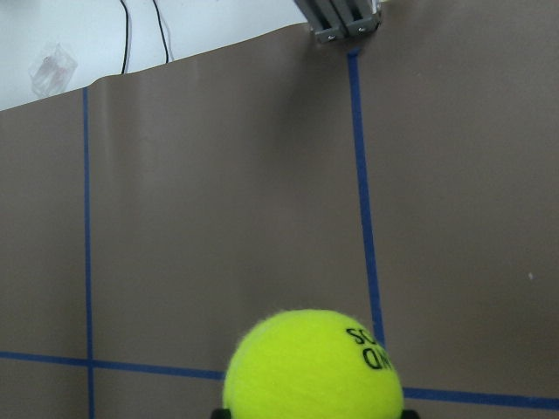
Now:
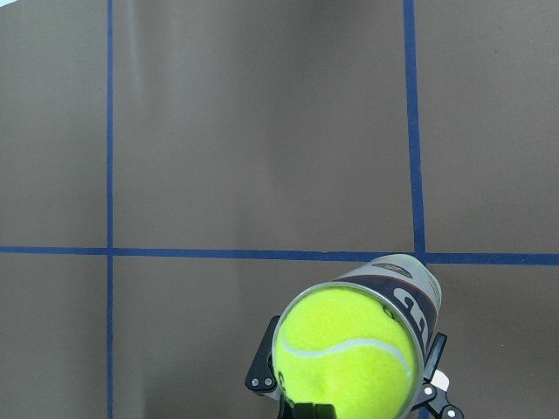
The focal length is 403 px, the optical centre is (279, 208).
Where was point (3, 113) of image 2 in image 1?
out of view
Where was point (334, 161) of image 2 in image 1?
[299, 289]
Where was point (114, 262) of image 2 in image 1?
[94, 374]
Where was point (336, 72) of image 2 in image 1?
[297, 203]
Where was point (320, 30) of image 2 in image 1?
[280, 162]
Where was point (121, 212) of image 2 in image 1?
[100, 325]
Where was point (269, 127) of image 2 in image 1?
[237, 252]
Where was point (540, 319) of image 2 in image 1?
out of view
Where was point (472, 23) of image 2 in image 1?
[418, 166]
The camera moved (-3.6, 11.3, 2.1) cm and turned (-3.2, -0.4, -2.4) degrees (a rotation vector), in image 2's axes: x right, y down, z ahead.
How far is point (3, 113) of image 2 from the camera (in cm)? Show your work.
In image 1: out of view, so can't triangulate
Estimated depth ≈ 65.1 cm
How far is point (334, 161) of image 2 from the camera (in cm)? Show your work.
In image 1: (299, 289)
Lens distortion: small
Corrected for the turn = (299, 289) rotated by (3.2, 0.4, 2.4) degrees = (299, 267)
Shift in y = 267 − 161 = 106 px
Pixels from centre = 267 − 208 = 59 px
Depth = (focal length × move down − pixels from centre × move ahead) / shift = (403 × 11.3 − 59 × 2.1) / 106 = (4553.9 − 123.9) / 106 = 4430 / 106 = 41.8 cm
